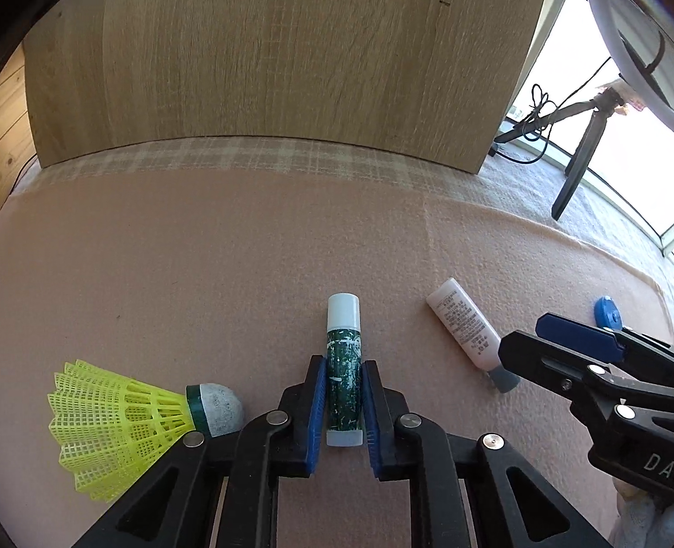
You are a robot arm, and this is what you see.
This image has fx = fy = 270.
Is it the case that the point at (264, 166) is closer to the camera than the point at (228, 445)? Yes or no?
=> no
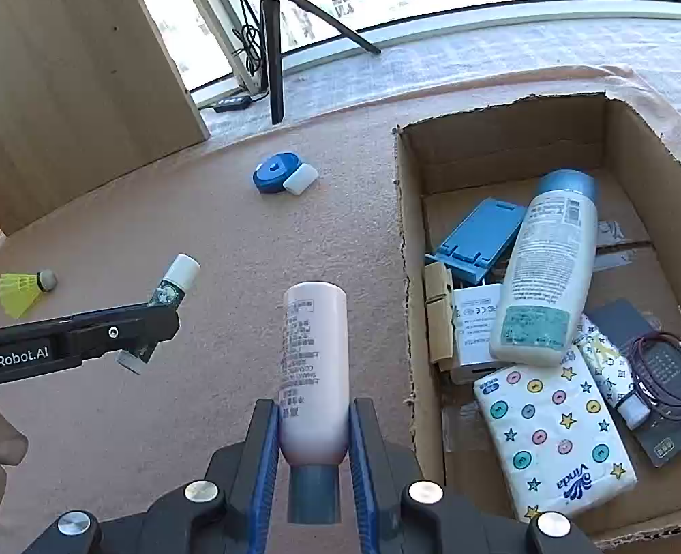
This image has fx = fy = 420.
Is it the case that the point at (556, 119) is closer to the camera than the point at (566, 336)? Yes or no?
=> no
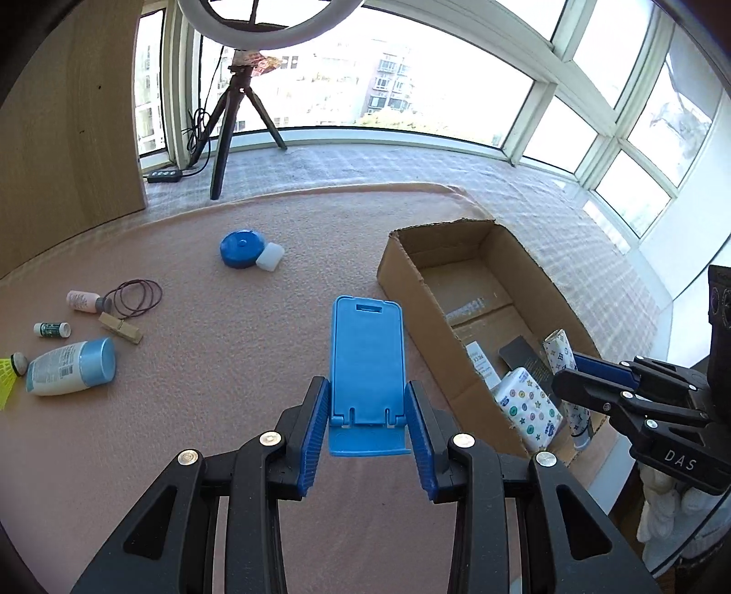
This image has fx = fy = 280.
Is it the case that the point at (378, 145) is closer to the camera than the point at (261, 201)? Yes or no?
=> no
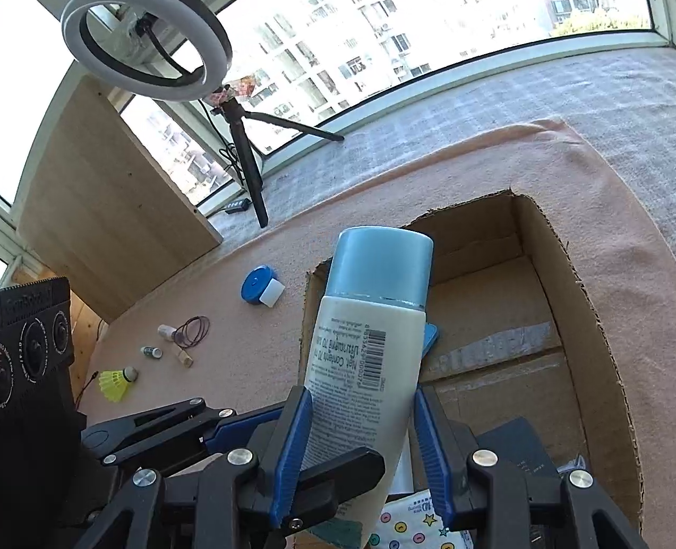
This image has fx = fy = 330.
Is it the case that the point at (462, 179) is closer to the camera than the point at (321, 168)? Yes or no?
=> yes
